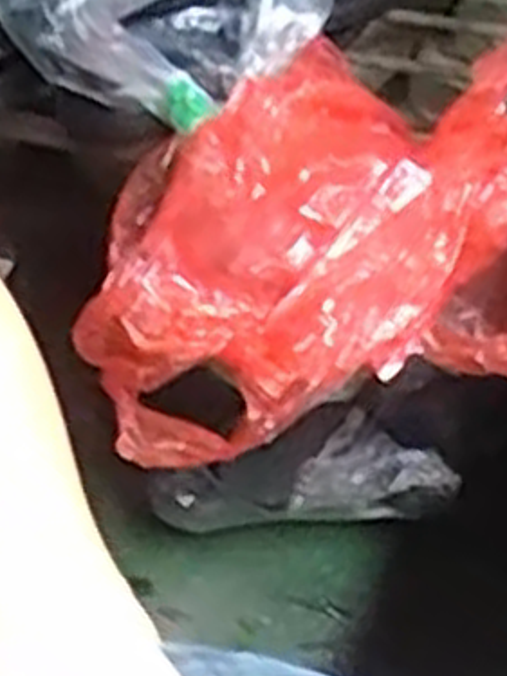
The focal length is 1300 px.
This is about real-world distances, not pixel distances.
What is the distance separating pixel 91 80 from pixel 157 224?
0.12 metres

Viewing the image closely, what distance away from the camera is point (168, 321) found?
816 millimetres

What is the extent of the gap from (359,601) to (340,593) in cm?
2.1

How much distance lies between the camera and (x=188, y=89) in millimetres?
937

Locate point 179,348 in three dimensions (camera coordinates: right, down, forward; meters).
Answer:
(-0.046, 0.007, 0.806)

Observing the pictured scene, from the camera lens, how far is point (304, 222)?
0.86 m

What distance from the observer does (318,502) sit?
1.11m

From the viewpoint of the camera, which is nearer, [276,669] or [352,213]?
[276,669]

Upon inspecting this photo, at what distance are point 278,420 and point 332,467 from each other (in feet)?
0.99

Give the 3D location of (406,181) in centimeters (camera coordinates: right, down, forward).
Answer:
(10.1, -10.3, 85.9)

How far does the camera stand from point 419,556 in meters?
1.21

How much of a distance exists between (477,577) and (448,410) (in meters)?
0.17

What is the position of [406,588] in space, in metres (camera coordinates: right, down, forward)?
(0.147, 0.240, 1.223)

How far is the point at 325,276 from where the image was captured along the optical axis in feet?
2.63

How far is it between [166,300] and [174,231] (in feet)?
0.20

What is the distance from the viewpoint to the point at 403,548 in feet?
4.01

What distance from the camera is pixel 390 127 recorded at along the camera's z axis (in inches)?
35.96

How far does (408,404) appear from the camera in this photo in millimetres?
1168

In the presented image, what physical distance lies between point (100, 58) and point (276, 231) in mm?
164
